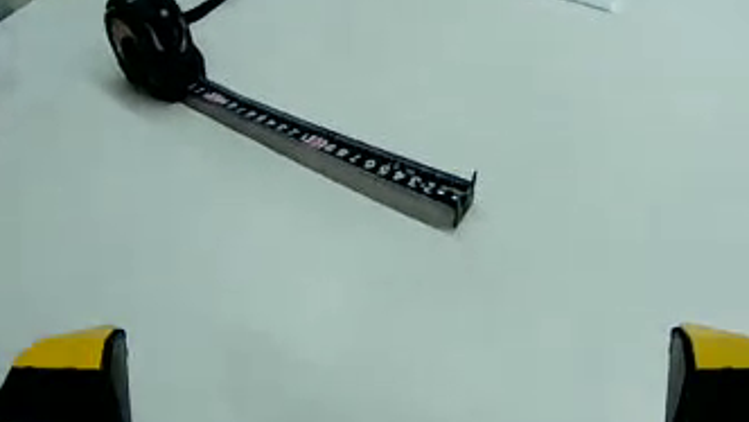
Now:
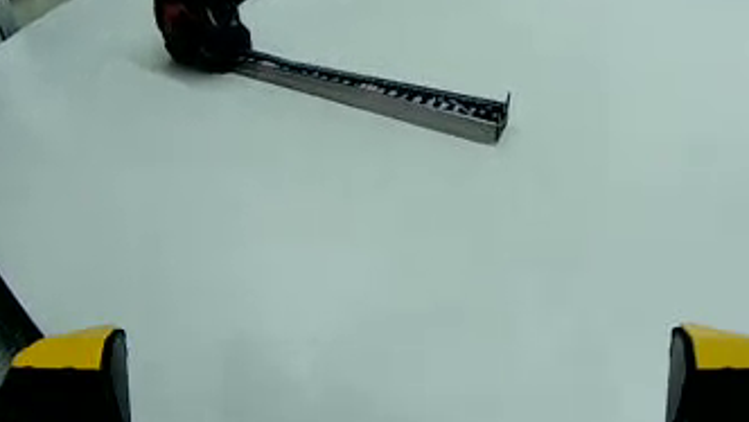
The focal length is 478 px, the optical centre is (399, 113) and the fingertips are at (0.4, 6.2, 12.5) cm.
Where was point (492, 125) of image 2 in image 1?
[451, 209]
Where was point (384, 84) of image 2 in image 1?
[336, 139]
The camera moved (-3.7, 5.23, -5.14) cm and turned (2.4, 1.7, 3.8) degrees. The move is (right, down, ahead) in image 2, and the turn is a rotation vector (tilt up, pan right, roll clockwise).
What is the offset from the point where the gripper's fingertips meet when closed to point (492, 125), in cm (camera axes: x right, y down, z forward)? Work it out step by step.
In image 1: (451, 209)
Lens distortion: small
Without the rotation = (451, 209) rotated by (-2.4, -1.7, -3.8) degrees = (444, 226)
Shift in y = 226 - 125 = 101 px
Pixels from centre = 226 - 113 = 113 px
Depth = (focal length × move down - pixels from centre × move ahead) / shift = (478 × 5.23 - 113 × (-5.14)) / 101 = (2499.94 - (-580.82)) / 101 = 3080.76 / 101 = 30.5 cm
Right of the camera = (x - centre x) × depth / focal length = (492 - 399) × 30.5 / 478 = 5.9 cm
Down from the camera = (y - centre y) × depth / focal length = (125 - 113) × 30.5 / 478 = 0.8 cm
Offset = (right, down, depth) - fingertips = (5.9, 0.8, 30.5) - (0.4, 6.2, 12.5) = (5.5, -5.4, 18.0) cm
Would closing now pinch that exact spot? no
